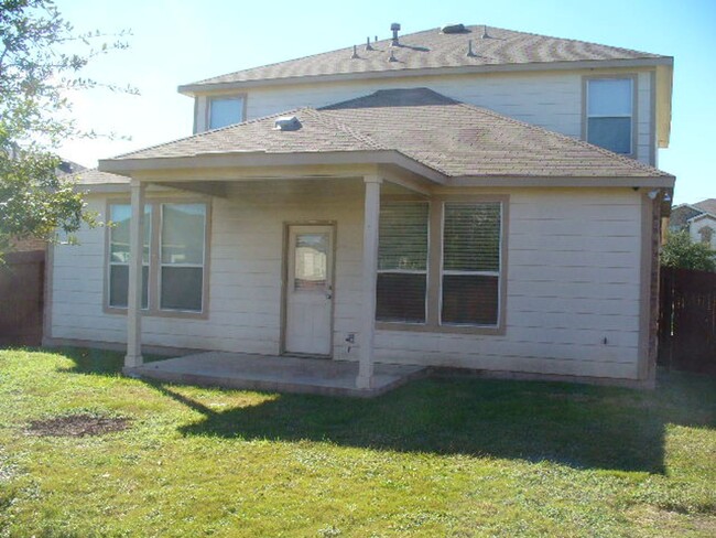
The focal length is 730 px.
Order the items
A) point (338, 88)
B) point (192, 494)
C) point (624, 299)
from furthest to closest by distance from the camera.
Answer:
1. point (338, 88)
2. point (624, 299)
3. point (192, 494)

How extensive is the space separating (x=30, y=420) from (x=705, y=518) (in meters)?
6.27

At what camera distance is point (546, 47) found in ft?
45.5

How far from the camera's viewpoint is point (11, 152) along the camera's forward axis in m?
4.89

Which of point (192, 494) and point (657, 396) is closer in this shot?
point (192, 494)

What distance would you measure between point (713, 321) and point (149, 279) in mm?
9595

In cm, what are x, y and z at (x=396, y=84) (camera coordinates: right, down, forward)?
(75, -366, 1446)

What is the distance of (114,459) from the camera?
616 cm

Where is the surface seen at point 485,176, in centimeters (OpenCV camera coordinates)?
(179, -129, 1023)

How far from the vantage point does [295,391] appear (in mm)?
9180

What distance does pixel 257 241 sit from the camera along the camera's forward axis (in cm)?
1198

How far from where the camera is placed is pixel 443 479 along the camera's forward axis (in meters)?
5.73

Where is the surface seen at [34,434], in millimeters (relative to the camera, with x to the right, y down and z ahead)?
(-3078, 1578, 6934)

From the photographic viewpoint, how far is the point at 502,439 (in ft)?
22.9

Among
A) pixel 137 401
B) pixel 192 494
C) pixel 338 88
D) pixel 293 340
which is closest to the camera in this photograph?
pixel 192 494

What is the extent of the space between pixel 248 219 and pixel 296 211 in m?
0.90

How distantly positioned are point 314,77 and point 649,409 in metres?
9.17

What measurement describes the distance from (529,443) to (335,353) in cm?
501

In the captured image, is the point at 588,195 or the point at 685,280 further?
the point at 685,280

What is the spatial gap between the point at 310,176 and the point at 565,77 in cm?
613

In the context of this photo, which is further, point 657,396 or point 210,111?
point 210,111

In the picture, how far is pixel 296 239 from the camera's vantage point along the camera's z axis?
1187 centimetres

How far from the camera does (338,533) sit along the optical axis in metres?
4.64
